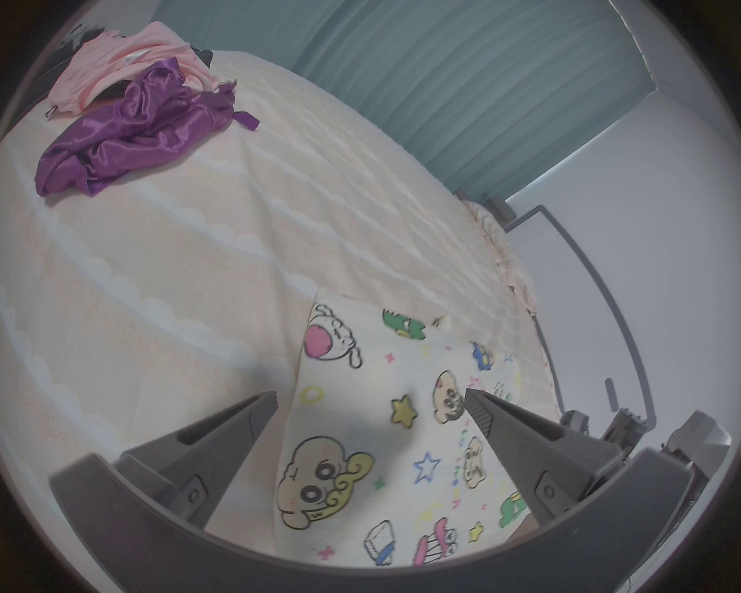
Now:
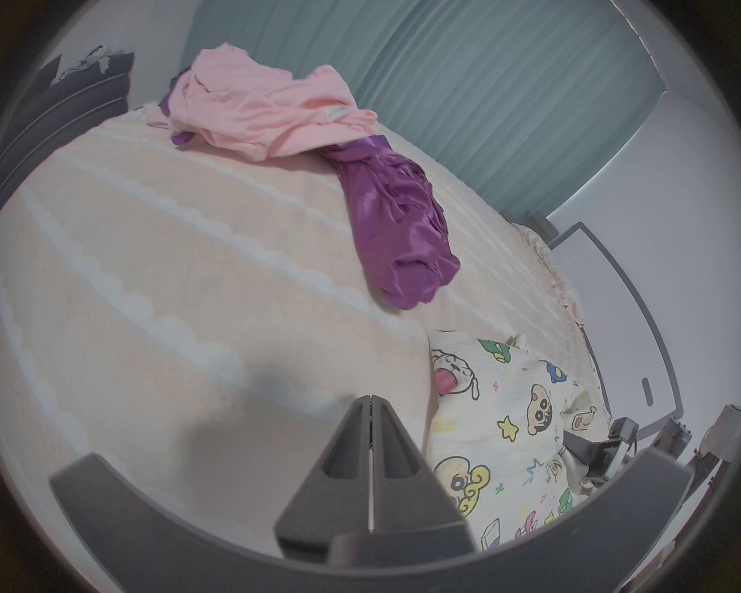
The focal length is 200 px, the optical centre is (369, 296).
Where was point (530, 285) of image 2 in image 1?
[438, 240]
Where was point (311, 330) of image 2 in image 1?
out of view
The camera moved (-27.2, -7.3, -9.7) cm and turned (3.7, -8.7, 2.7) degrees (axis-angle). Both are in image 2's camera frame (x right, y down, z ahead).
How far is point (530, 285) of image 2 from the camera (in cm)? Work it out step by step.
Same point in image 1: (438, 240)
Lens distortion: too large to triangulate
Depth by eye ~ 49.9 cm
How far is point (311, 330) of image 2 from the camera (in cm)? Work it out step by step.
Same point in image 1: out of view, so can't triangulate
Depth by eye ~ 12.0 cm
